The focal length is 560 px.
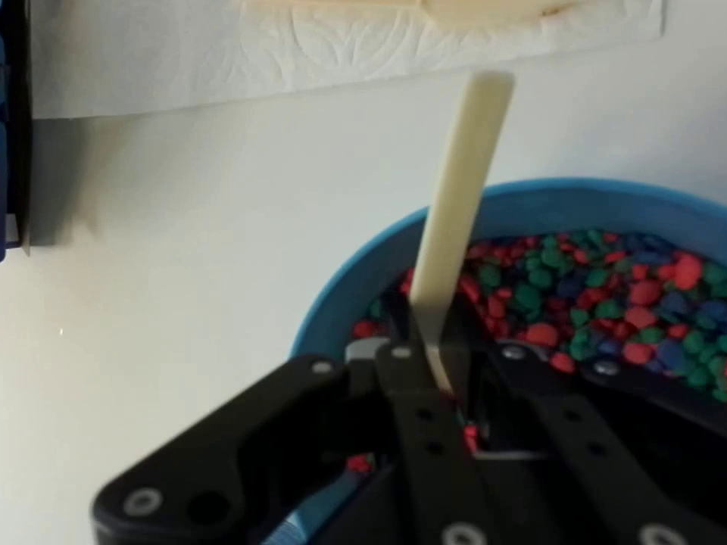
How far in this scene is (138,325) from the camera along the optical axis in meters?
0.297

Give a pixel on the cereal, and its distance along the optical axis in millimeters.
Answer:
[644,298], 171 millimeters

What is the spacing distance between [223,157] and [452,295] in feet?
0.499

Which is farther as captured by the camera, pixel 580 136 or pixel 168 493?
pixel 580 136

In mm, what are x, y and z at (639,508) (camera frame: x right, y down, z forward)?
(36, 31, 77)

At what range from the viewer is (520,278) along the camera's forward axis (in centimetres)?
19.0

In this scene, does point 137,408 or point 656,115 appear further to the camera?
point 137,408

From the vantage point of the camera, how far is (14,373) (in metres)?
0.344

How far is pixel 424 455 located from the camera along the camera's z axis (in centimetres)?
8.8

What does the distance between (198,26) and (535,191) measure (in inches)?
7.10

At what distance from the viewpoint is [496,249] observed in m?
0.191

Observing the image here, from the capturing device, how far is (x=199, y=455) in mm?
91

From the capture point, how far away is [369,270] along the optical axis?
6.87 inches

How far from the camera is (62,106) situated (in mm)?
282

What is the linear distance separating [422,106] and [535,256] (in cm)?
7.7

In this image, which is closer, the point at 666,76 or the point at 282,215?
the point at 666,76

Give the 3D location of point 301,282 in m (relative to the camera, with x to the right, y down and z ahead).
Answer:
(-0.029, 0.005, 0.255)

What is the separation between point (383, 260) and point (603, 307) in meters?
0.070
